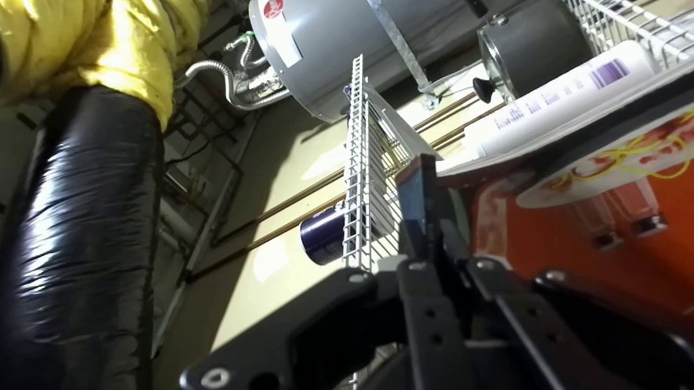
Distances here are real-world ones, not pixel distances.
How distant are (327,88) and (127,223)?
2.307 ft

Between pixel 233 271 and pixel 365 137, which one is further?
pixel 233 271

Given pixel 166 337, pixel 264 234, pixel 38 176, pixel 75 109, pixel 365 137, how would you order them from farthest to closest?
pixel 264 234, pixel 166 337, pixel 75 109, pixel 38 176, pixel 365 137

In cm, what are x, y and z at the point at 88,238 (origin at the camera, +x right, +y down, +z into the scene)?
(-59.3, 9.9, 98.6)

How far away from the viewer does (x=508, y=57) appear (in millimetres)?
664

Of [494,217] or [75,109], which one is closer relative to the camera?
[494,217]

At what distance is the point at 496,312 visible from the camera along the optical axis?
0.335 feet

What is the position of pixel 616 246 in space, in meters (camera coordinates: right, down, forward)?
(0.129, 0.025, 0.202)

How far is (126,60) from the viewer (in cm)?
125.5

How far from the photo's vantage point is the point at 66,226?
973 millimetres

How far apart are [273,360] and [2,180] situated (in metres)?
1.38

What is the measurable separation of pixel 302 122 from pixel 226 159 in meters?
0.42

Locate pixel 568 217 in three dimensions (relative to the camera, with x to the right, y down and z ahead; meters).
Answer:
(0.109, 0.011, 0.208)

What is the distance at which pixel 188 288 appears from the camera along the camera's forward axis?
58.18 inches

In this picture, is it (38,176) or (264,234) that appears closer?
(38,176)

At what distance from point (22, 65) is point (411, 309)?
134.4 centimetres

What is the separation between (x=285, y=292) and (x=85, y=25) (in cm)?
95.0

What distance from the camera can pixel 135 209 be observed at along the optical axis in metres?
1.11

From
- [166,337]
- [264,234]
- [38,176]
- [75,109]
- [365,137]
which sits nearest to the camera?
[365,137]

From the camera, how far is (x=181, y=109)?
202.1 cm

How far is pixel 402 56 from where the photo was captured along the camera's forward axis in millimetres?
1246

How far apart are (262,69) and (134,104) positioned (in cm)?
52.6

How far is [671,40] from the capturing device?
1.318 feet
